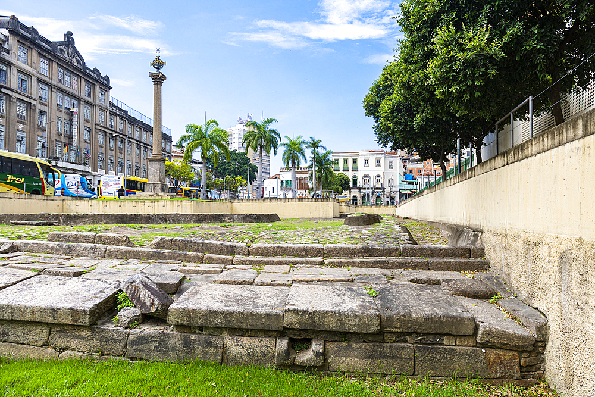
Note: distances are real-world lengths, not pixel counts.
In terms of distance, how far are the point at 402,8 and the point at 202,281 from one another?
25.7 feet

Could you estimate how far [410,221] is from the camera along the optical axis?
60.0 ft

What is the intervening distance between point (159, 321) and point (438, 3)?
7568 millimetres

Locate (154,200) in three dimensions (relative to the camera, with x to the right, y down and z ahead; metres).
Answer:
(-8.82, 0.11, 20.81)

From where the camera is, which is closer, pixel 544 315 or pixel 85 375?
pixel 85 375

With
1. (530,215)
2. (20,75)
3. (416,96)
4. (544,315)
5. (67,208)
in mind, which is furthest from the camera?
(20,75)

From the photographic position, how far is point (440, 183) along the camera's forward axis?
41.5 feet

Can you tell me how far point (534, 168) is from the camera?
433 centimetres

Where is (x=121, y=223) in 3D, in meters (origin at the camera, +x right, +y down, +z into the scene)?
(-7.50, 1.07, 14.41)

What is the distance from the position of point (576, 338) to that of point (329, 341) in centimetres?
222

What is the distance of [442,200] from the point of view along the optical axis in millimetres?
11852

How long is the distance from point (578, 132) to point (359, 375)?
10.5 ft

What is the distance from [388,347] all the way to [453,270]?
10.2ft

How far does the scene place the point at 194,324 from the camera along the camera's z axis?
318 centimetres

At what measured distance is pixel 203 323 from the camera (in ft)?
10.4

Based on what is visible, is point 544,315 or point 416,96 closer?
point 544,315

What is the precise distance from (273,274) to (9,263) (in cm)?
401

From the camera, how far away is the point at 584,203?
3.17 meters

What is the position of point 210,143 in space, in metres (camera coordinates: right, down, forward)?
(-8.08, -5.11, 31.52)

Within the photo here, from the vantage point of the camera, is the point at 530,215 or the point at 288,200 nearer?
the point at 530,215

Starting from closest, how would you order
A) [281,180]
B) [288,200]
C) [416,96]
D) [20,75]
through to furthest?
[416,96] → [288,200] → [20,75] → [281,180]

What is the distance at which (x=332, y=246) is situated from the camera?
6.52 metres

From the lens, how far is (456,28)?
22.4 ft
